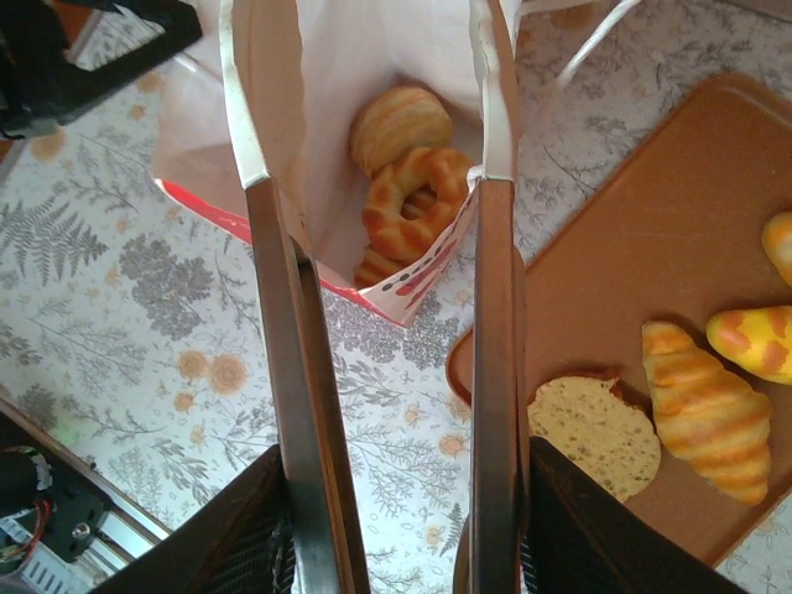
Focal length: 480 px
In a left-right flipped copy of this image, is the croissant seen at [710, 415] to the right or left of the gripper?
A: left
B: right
A: left
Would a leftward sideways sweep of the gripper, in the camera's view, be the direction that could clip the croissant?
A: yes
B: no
B: no
